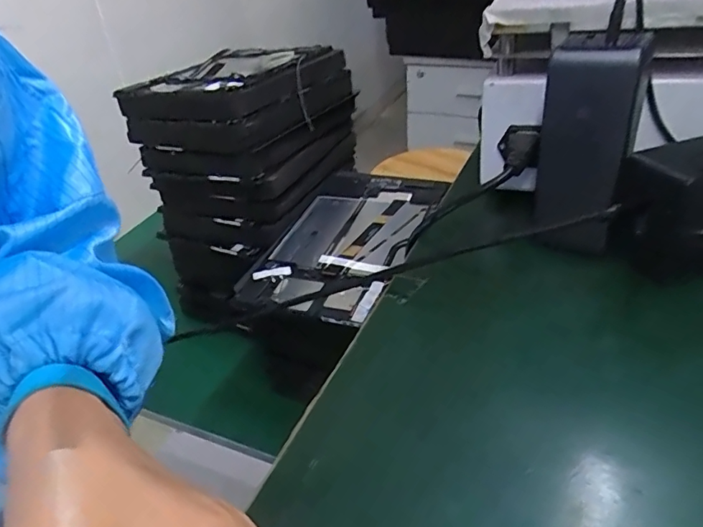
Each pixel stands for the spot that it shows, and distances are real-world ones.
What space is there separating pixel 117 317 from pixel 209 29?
165.4cm

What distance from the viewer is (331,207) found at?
56.4cm

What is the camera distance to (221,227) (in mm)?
561

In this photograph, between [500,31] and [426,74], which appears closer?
[500,31]

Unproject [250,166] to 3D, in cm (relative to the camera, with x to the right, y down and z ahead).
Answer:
(-10.2, -9.8, 50.7)

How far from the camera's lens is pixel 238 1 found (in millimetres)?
1629

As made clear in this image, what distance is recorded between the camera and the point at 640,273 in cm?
33.0

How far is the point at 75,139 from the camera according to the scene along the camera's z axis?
0.315 meters

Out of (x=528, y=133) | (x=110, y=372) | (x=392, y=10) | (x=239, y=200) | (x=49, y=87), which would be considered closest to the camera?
(x=110, y=372)

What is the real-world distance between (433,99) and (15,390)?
1390 mm

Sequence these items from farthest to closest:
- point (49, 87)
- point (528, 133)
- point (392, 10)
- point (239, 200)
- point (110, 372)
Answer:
point (392, 10)
point (239, 200)
point (528, 133)
point (49, 87)
point (110, 372)

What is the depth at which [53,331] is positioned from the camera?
222 millimetres

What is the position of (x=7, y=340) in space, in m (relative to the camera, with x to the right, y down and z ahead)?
(-0.147, 0.033, 0.212)

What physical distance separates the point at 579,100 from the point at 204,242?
41.0 centimetres

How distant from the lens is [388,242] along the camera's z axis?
497 millimetres

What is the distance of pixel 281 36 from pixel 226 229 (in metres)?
1.354

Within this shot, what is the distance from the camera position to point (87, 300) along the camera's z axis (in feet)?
0.777

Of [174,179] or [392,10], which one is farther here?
[392,10]

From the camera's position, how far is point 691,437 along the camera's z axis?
1.230 feet

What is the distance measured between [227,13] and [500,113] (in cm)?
153.5

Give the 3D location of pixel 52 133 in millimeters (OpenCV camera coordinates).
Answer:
(-190, -83, 316)

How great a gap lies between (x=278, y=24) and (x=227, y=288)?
4.504ft

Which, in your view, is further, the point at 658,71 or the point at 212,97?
the point at 212,97
